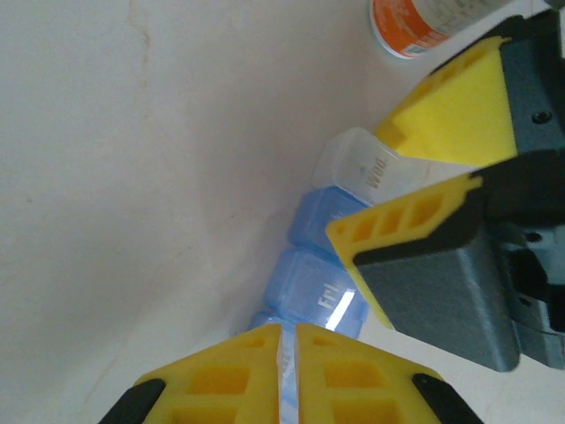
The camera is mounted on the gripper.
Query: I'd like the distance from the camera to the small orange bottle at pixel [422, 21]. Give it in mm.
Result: around 163 millimetres
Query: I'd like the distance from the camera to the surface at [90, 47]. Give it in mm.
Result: around 126 millimetres
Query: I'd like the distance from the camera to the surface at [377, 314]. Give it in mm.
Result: around 116 millimetres
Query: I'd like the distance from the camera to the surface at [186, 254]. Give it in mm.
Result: around 137 millimetres
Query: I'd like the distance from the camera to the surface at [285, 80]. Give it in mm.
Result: around 159 millimetres
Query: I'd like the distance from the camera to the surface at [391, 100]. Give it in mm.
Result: around 186 millimetres
